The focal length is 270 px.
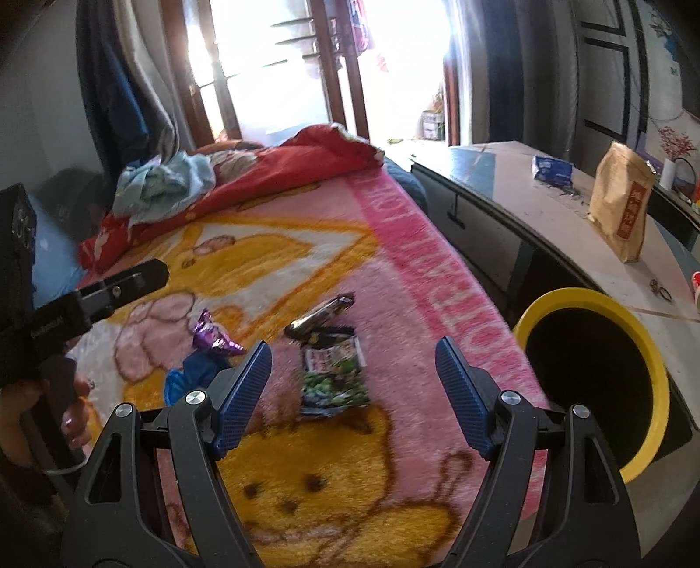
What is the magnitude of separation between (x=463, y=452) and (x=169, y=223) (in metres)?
0.614

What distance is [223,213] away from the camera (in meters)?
0.480

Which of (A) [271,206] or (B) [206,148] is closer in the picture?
(A) [271,206]

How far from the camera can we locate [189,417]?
59 millimetres

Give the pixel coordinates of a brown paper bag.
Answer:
(621,210)

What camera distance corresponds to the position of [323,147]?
52.6 cm

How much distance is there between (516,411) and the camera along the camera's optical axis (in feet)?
0.203

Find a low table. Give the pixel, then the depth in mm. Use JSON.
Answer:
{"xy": [547, 227], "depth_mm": 525}

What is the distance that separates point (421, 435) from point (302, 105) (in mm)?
1734

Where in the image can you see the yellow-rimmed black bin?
[595, 376]

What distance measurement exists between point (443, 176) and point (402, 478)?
2.905 ft

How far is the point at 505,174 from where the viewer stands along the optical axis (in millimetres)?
771

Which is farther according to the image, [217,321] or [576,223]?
[576,223]

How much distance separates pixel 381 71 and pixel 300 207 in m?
2.251

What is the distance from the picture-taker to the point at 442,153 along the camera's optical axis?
98.5cm

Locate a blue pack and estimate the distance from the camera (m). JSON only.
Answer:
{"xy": [552, 168], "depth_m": 0.686}

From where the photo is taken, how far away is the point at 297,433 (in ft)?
0.564

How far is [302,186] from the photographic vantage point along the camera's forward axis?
0.508 metres

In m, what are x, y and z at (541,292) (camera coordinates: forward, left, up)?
(0.552, -0.480, -0.035)

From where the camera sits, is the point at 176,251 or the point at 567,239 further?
the point at 567,239

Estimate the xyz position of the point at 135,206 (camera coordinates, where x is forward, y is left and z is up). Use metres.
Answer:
(0.455, 0.489, 0.165)

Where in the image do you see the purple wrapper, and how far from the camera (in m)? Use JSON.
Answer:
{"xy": [212, 337], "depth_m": 0.215}

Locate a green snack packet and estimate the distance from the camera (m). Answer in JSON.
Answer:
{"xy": [335, 376], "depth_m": 0.195}
